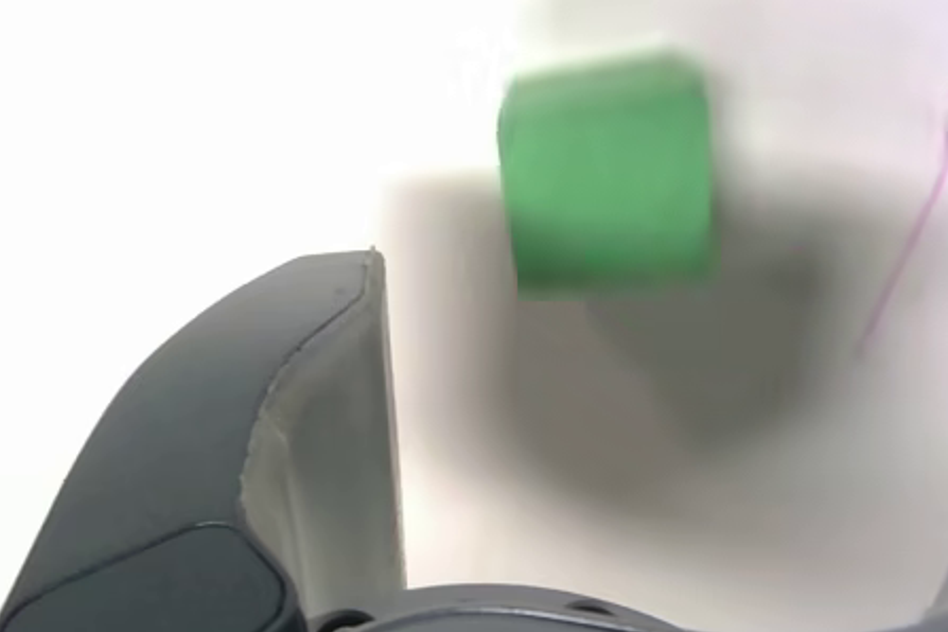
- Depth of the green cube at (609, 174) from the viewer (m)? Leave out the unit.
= 0.163
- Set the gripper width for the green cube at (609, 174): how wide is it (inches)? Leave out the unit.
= 1.6
